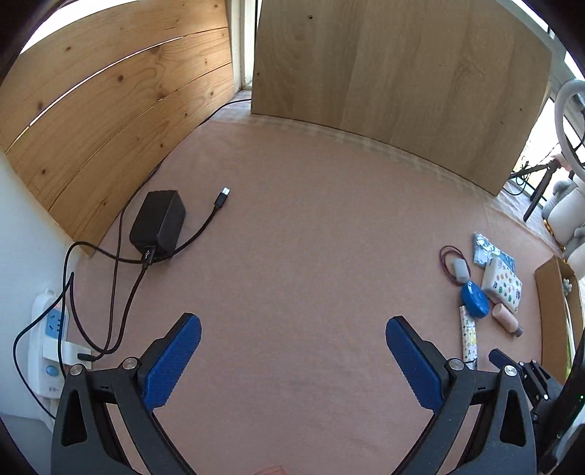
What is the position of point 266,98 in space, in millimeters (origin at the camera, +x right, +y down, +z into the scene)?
(-50, -284, 358)

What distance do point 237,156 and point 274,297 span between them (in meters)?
0.220

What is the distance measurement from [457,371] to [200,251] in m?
0.238

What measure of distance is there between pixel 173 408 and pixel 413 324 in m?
0.251

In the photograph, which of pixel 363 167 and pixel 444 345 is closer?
pixel 444 345

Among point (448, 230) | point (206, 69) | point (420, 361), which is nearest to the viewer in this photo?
point (420, 361)

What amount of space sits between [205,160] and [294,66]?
0.754ft

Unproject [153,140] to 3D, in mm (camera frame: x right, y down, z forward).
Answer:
(-213, -163, 266)

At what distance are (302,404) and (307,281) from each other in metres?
0.119

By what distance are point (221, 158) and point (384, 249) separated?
0.261 metres

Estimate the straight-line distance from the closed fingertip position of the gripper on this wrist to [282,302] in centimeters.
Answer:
8.0

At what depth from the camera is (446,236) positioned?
265 millimetres

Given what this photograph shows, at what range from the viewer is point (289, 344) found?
0.619ft

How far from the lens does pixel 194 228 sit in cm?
24.4

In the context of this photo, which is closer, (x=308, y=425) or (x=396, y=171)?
(x=308, y=425)

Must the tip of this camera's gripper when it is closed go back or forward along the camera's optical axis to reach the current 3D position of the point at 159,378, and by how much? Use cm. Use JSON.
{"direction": "back", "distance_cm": 6.8}

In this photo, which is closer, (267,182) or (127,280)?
(127,280)

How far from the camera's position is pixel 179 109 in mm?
292

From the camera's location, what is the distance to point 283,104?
0.361 metres

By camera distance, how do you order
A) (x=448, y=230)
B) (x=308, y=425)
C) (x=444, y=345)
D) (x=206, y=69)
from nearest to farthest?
(x=308, y=425), (x=444, y=345), (x=448, y=230), (x=206, y=69)

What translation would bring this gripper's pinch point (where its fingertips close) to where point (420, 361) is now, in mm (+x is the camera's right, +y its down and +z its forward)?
(51, 10, -60)

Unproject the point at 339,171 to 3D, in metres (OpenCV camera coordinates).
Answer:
(0.066, -0.111, 0.309)

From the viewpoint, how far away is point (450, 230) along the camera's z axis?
27.3cm

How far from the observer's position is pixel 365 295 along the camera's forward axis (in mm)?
217

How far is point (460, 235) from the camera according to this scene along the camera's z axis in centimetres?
27.0

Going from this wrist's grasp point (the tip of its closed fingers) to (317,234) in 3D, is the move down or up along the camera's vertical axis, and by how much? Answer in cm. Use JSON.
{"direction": "up", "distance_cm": 5.0}

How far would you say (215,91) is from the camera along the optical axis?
362 millimetres
